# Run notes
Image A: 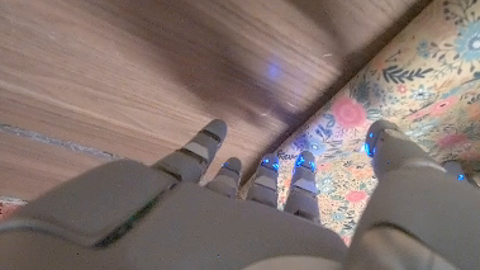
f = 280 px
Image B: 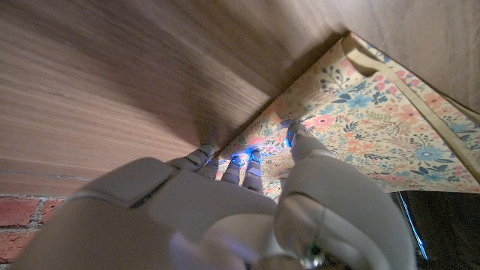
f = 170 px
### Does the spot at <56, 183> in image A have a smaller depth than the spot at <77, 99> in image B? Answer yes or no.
No

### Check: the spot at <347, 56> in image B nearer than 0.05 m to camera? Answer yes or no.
No

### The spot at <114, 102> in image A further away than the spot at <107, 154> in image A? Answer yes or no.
No

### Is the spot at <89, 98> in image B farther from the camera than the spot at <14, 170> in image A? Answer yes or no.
No

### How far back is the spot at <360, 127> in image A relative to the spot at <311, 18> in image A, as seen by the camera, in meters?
0.032 m

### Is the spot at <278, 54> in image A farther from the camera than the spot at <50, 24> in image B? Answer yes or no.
Yes

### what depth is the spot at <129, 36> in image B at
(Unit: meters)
0.075 m

